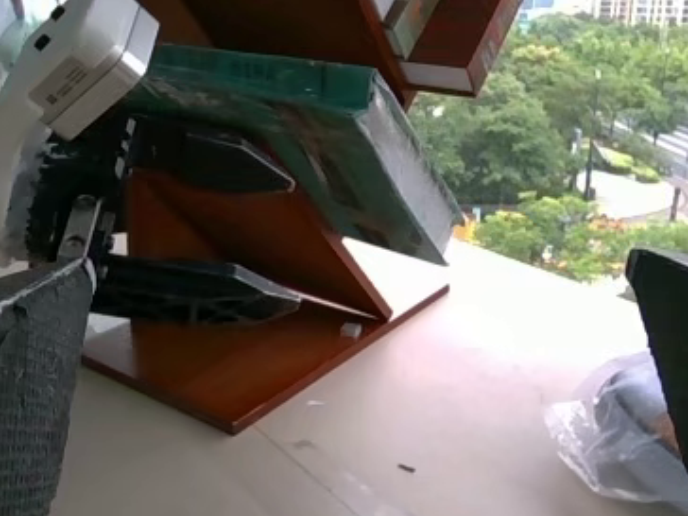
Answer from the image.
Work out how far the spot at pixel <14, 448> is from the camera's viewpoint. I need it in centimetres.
7.3 cm

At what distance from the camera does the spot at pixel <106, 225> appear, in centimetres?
26.9 cm

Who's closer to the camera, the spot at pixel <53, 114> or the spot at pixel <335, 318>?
The spot at pixel <53, 114>

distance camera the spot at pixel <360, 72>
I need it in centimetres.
32.3 cm

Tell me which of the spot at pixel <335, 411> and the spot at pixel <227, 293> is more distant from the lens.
The spot at pixel <335, 411>

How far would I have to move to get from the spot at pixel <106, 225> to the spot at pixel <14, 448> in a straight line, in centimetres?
20.5 cm

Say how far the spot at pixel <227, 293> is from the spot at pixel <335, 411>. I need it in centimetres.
21.3 cm

